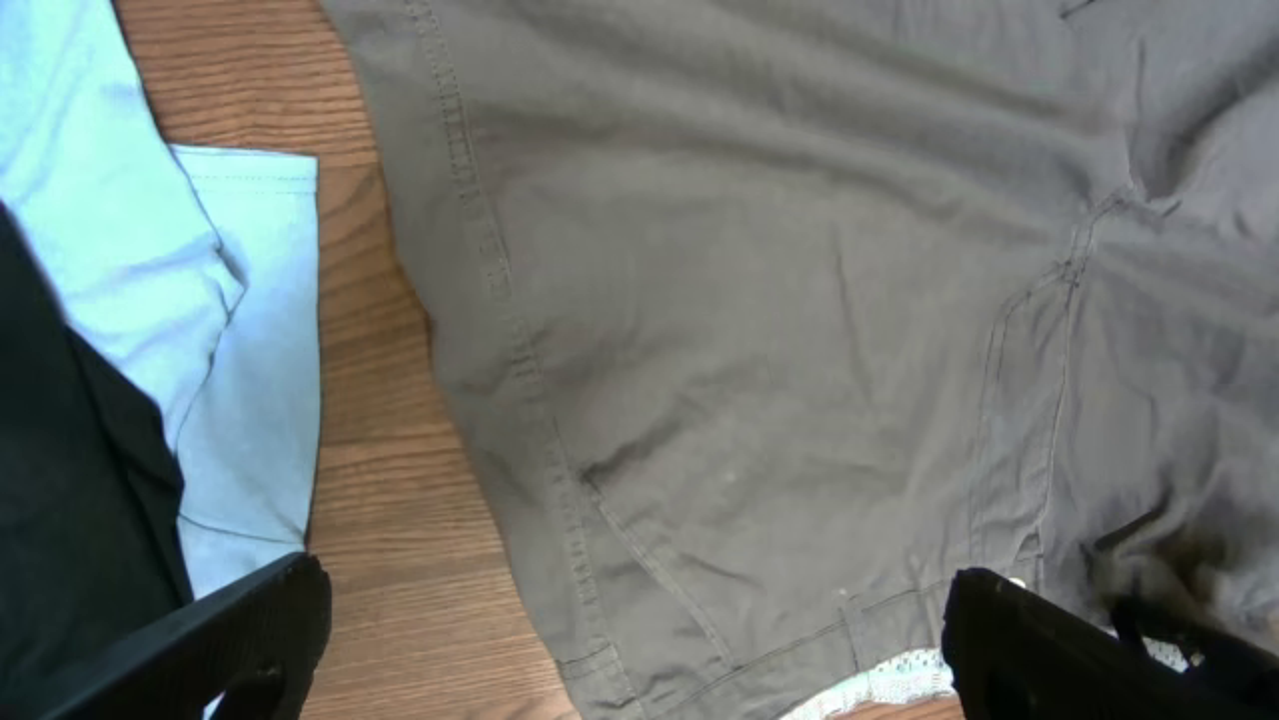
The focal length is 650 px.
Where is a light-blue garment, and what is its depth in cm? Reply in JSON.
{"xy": [166, 229], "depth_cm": 27.0}
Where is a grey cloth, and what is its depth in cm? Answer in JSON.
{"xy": [842, 253], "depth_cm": 32.2}
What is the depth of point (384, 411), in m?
0.307
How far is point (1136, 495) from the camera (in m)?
0.378
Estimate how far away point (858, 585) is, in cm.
36.5
